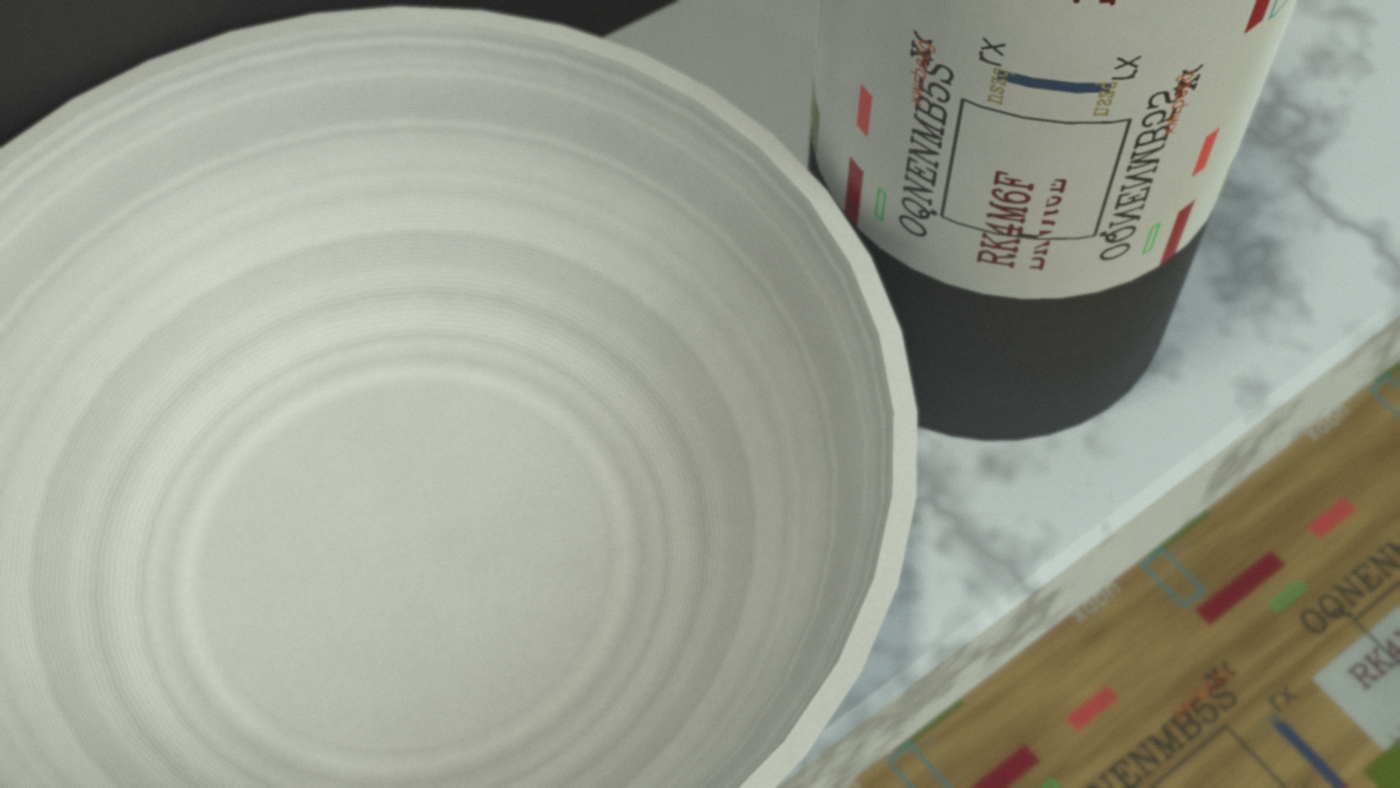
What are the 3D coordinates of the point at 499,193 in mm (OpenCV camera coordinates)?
(-31, -31, 283)

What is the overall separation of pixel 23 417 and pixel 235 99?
2.20 inches

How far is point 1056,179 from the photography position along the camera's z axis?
22.7cm

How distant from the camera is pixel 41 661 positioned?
25.0 centimetres

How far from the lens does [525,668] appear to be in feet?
0.857

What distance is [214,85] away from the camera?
0.887 feet

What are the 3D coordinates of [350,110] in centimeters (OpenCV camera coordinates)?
(-5.3, -4.3, 27.8)

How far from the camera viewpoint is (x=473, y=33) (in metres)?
0.271

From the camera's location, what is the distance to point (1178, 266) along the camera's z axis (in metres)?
0.260

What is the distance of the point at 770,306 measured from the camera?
264 mm

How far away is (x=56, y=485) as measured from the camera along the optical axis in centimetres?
26.5

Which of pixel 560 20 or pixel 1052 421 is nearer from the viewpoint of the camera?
pixel 1052 421

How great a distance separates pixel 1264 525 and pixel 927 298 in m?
0.853

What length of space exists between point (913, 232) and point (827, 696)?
6.6 centimetres

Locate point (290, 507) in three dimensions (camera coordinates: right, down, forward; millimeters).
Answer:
(-61, 17, 275)

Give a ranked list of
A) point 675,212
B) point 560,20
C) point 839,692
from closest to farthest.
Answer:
1. point 839,692
2. point 675,212
3. point 560,20

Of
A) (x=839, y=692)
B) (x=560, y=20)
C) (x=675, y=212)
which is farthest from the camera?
(x=560, y=20)

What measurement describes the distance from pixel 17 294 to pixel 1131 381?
0.167 meters

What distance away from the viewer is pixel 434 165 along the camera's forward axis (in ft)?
0.928

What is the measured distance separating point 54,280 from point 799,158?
12.3 centimetres

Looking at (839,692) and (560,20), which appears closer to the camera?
(839,692)

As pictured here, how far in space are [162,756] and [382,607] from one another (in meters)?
0.037

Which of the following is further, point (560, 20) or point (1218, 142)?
point (560, 20)
